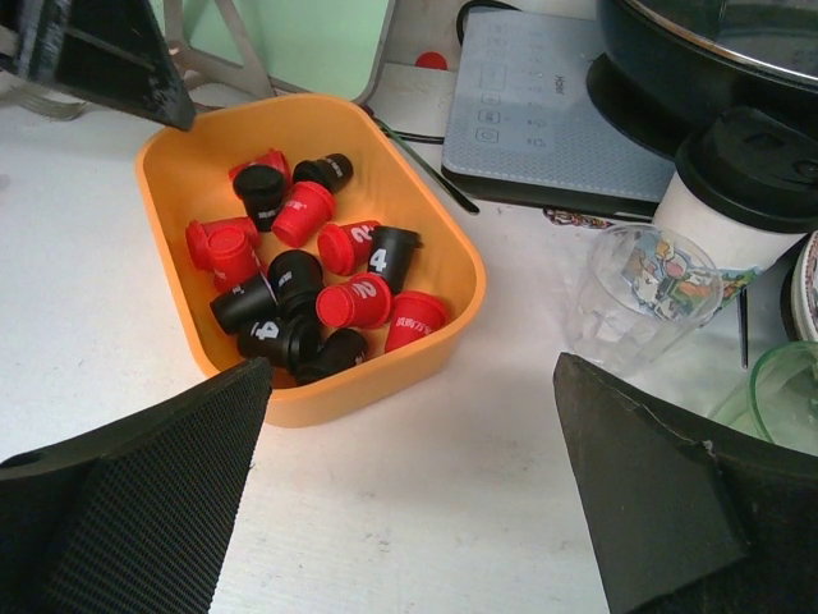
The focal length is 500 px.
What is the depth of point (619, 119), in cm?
40.2
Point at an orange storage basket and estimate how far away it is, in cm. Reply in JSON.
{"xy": [183, 166], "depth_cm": 36.6}
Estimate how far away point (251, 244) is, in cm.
35.3
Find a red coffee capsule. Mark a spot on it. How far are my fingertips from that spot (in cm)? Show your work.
Where the fingertips would meet: pixel (393, 371), depth ≈ 14.9 cm
Red coffee capsule: pixel (359, 301), depth ≈ 29.4 cm
Ahead = object depth - fingertip depth = 29.4 - 14.9 = 14.5 cm
Right of the fingertips ≈ -2.5 cm
Down from the fingertips ≈ -2.3 cm
Straight-line distance = sqrt(ahead^2 + right^2 + down^2) = sqrt(14.5^2 + (-2.5)^2 + (-2.3)^2) = 14.9 cm
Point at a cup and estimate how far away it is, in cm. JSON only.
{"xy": [648, 288], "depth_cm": 32.8}
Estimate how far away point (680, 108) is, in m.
0.342
